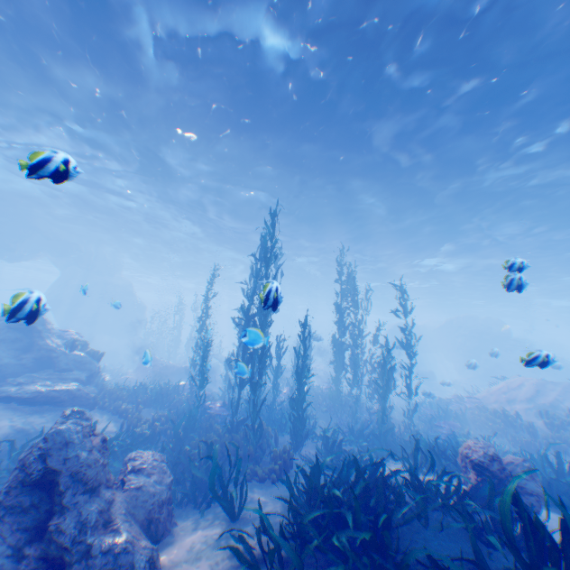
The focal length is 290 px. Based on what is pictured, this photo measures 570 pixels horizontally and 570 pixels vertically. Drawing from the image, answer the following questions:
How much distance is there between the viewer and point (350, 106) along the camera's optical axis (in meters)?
10.8

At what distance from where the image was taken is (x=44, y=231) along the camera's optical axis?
26.0 m

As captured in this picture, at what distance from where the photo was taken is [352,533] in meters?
4.20

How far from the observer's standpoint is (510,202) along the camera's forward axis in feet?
52.4

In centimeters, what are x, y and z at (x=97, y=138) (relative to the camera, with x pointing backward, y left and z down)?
(-1406, 915, -718)

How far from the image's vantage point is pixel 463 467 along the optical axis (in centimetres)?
684

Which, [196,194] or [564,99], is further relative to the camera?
[196,194]

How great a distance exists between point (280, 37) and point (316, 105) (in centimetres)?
268

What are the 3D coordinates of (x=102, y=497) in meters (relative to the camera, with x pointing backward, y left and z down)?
(-4.64, 2.93, 3.41)

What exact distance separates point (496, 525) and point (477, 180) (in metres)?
14.7

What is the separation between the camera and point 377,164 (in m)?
13.9

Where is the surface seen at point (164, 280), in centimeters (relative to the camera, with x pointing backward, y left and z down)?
(-4906, 2048, -73)

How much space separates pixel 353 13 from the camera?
7.86m

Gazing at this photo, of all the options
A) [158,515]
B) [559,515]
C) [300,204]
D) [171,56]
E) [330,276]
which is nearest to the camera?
[158,515]

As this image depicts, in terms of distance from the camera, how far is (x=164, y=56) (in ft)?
31.4

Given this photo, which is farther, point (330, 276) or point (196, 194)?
point (330, 276)

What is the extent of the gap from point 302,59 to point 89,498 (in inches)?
478

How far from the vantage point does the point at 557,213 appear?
16.6 m

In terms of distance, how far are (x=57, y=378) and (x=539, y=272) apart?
3614 cm

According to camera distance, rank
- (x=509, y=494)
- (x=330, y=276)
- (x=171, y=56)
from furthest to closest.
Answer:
(x=330, y=276), (x=171, y=56), (x=509, y=494)

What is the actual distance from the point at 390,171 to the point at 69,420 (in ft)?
50.0

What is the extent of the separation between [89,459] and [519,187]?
19.6m

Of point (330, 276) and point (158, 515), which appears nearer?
point (158, 515)
